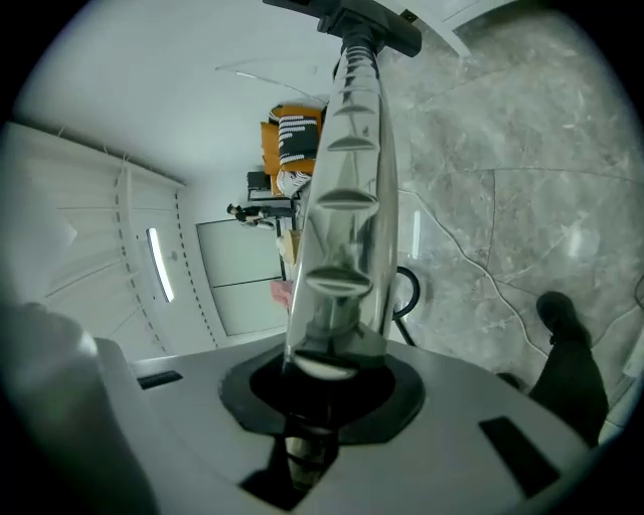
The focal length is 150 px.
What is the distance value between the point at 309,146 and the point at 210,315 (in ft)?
15.706

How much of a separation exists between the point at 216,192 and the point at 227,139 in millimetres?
2031

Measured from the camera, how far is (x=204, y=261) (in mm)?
3460

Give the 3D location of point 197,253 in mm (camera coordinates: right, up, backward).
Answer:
(-3250, 87, -3252)

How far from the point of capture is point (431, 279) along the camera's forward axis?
678 millimetres

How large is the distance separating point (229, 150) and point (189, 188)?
81.14 inches

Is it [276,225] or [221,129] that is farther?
[276,225]

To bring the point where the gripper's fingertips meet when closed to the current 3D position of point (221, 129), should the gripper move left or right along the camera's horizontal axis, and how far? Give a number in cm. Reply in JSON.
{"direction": "left", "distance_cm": 119.6}

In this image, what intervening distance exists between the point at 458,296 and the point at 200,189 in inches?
183.10

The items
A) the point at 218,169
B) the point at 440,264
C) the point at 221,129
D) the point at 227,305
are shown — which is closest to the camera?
the point at 440,264

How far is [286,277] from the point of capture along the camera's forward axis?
431.9 cm

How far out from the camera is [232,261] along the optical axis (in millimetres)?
3740

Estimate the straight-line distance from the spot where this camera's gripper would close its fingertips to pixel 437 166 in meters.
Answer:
0.816

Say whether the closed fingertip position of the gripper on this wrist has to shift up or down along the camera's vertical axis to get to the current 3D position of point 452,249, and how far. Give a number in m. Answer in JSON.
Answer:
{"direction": "up", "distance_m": 0.086}

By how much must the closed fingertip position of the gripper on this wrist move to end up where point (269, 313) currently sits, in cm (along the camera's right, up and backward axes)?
(-171.1, -167.5, -430.4)

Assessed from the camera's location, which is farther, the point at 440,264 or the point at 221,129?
the point at 221,129

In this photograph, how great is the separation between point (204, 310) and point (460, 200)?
17.255 feet

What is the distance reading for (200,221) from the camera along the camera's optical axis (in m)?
3.110

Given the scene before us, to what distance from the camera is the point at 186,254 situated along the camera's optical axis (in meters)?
3.095

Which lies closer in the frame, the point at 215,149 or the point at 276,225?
the point at 215,149

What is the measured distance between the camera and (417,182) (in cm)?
66.5

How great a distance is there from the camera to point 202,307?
3.478 m

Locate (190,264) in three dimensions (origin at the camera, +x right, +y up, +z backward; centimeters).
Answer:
(-344.0, -17.1, -318.2)

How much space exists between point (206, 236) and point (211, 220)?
478mm

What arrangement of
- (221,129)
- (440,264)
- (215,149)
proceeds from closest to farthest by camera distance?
(440,264), (221,129), (215,149)

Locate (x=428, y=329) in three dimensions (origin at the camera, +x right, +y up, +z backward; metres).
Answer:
(0.568, -0.397, -0.703)

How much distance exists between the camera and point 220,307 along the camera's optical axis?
386.7cm
